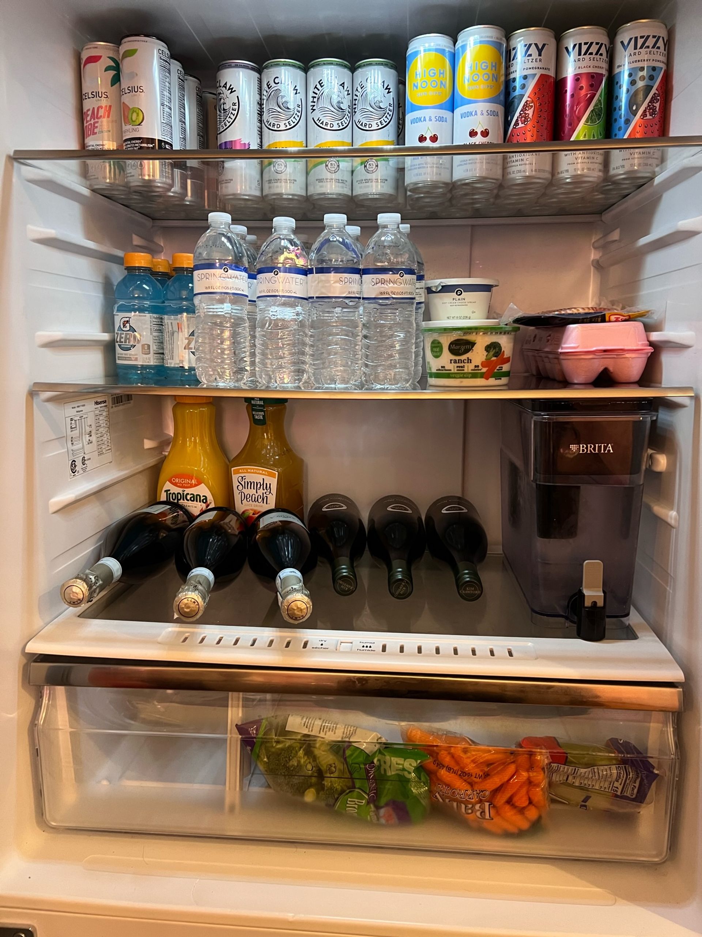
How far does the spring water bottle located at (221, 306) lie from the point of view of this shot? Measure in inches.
roughly 35.3 inches

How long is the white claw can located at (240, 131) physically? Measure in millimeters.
roughly 167 millimeters

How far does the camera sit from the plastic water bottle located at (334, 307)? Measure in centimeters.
roughly 89.3 centimeters

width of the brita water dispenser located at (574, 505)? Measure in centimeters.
roughly 14.4 centimeters

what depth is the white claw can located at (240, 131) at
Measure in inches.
roughly 35.8 inches

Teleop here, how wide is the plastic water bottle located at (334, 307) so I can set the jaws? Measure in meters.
roughly 0.058 meters

